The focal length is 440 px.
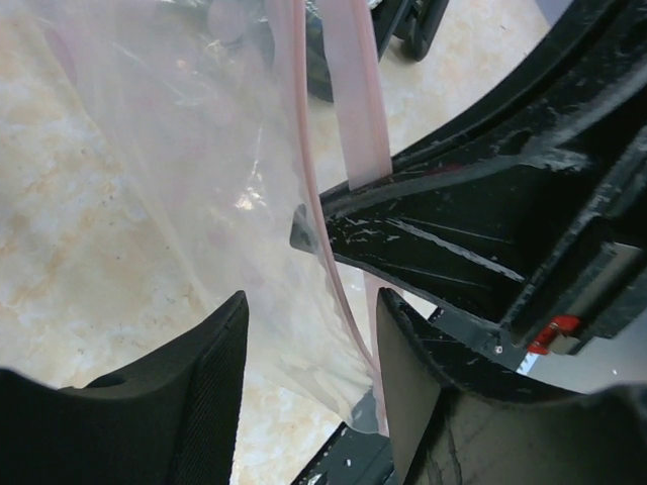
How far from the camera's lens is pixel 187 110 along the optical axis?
1.154 feet

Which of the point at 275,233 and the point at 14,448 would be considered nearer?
the point at 14,448

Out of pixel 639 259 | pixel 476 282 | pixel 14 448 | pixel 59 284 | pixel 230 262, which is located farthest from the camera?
pixel 230 262

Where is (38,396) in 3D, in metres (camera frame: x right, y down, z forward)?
(-0.026, 0.014, 0.039)

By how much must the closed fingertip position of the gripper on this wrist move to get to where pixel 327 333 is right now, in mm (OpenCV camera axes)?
(6, 60, 232)

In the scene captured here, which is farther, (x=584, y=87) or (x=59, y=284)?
(x=59, y=284)

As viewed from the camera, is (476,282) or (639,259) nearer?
(639,259)

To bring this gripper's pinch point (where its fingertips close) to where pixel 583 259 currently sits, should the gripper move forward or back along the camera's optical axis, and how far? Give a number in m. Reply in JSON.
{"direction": "back", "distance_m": 0.031}

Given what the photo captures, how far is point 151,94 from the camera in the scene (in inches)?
13.44

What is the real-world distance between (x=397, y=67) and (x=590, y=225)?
1.255 ft

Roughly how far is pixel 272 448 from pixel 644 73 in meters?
0.35

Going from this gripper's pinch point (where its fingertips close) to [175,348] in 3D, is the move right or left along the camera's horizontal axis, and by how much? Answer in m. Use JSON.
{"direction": "left", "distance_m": 0.030}

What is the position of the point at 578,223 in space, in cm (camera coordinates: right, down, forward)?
(6.8, -0.5, 11.7)

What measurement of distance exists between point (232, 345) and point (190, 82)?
303 millimetres

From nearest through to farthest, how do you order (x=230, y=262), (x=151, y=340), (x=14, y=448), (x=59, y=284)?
1. (x=14, y=448)
2. (x=59, y=284)
3. (x=151, y=340)
4. (x=230, y=262)

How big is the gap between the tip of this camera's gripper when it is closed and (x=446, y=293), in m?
0.05

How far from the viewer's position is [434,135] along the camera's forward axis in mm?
144

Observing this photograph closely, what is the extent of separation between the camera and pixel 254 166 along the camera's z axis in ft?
1.20

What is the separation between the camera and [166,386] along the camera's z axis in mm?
70

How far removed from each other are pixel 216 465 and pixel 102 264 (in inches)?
10.24

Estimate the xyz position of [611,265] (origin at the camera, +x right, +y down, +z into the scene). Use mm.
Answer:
(76, 6, 116)

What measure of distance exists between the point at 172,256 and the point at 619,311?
0.29m

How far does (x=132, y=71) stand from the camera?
33.8 cm

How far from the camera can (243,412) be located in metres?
0.35

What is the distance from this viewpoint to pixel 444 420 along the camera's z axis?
0.07 metres

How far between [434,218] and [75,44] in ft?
1.04

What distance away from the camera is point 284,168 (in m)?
0.37
